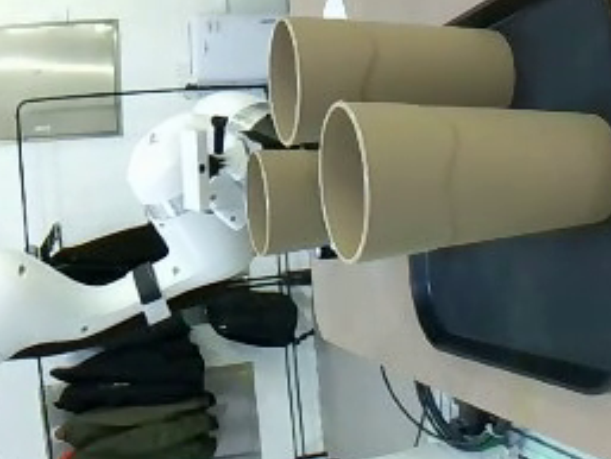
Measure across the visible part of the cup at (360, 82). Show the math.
True size ≈ 17.1 cm
Opposite edges: (269, 82), (514, 82)
Size in the image = 514 - 269 = 245 px
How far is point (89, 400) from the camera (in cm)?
388.1
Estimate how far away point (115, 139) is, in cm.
404.6
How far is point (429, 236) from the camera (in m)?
0.45
